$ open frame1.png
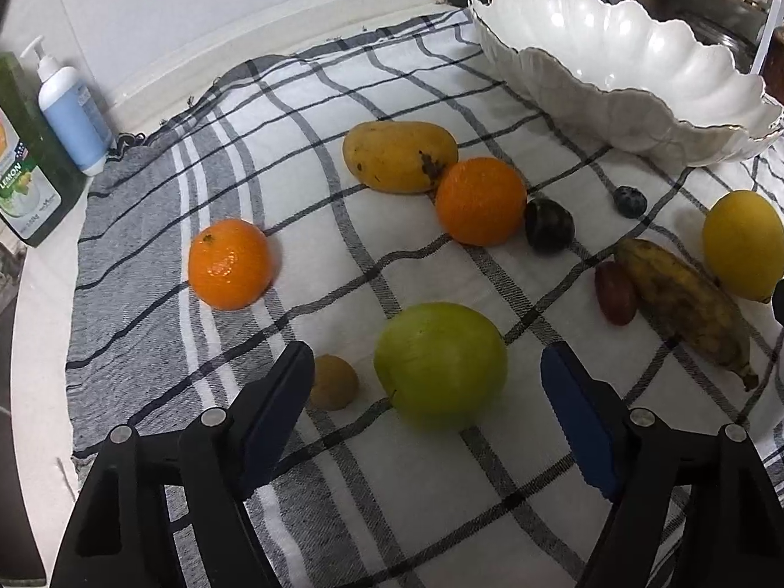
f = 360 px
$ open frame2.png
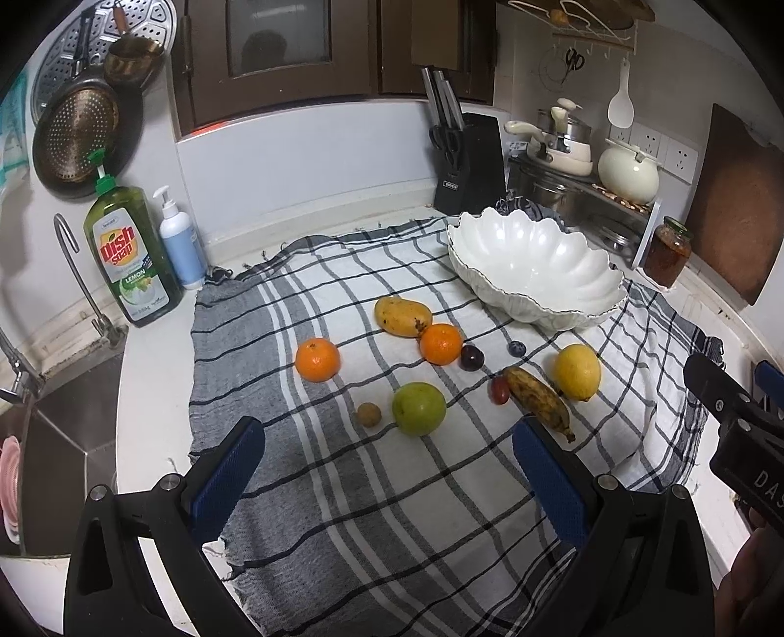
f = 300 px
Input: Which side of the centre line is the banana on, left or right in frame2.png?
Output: Right.
